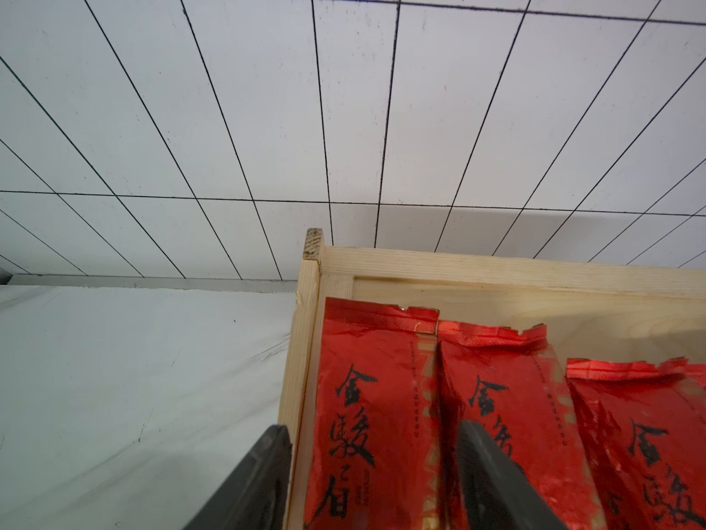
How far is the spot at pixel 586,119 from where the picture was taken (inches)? The depth is 9.2 inches.
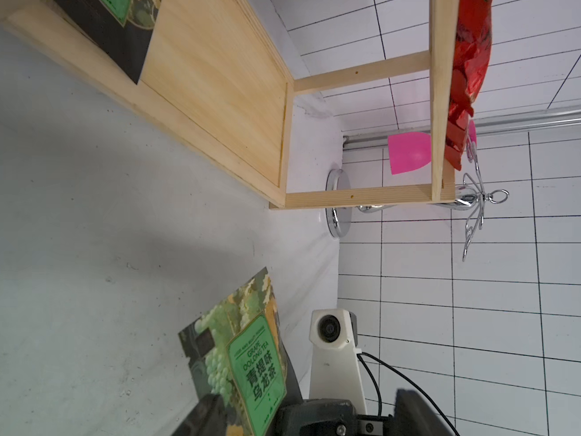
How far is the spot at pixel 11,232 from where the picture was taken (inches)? The depth is 6.3 inches.
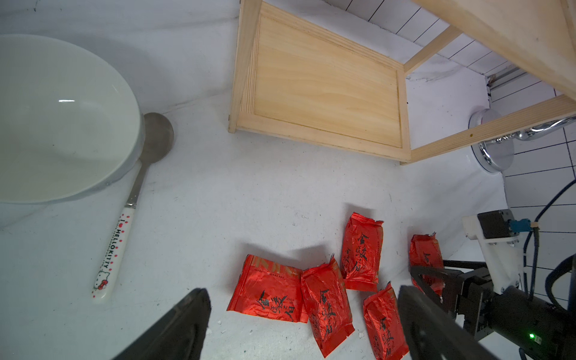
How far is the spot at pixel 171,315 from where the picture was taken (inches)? The depth is 2.7 inches.
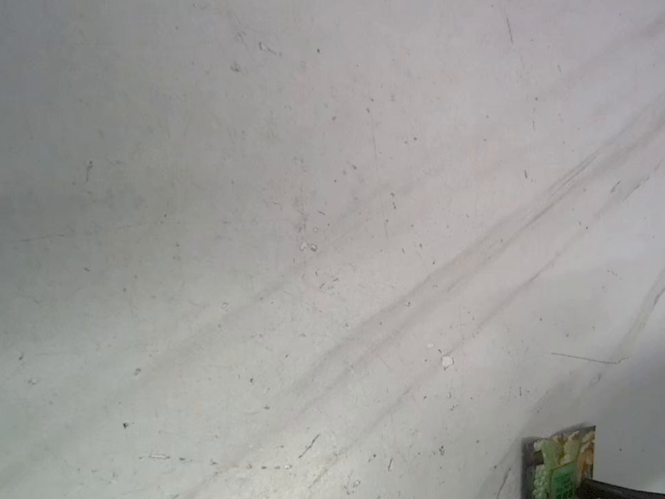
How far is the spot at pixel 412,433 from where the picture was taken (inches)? The depth is 9.6 inches.
